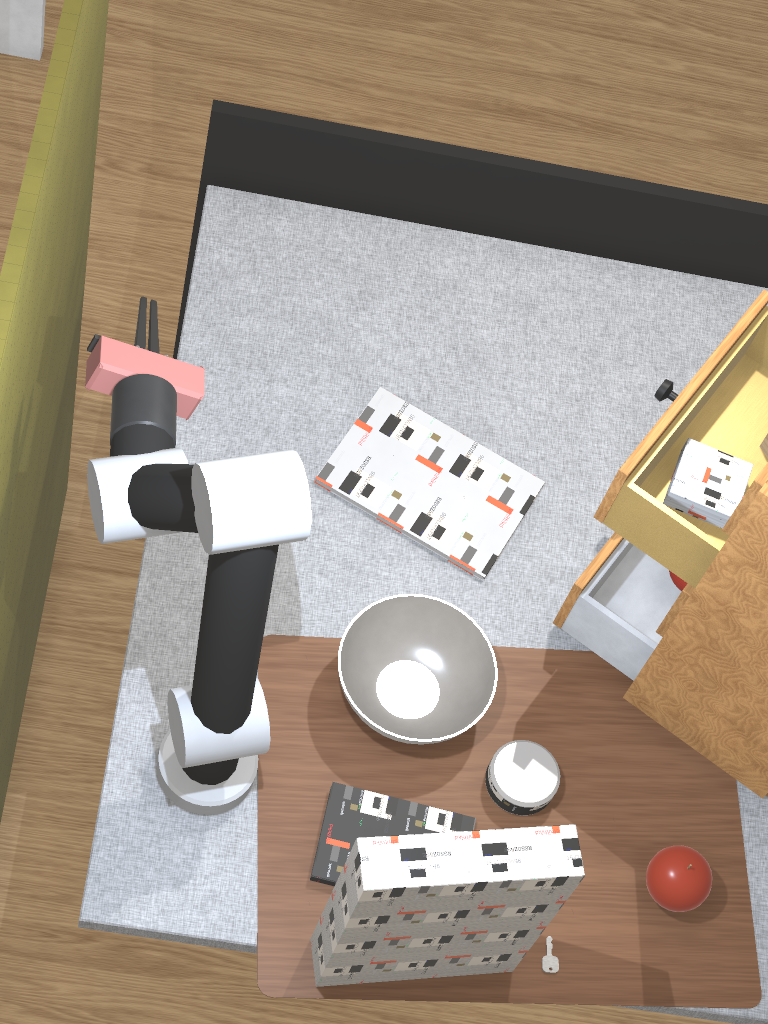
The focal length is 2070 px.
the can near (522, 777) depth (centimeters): 243
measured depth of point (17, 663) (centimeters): 302
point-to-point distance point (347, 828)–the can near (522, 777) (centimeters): 22
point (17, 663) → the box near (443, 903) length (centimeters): 111
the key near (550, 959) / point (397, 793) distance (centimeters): 26
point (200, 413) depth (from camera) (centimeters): 265
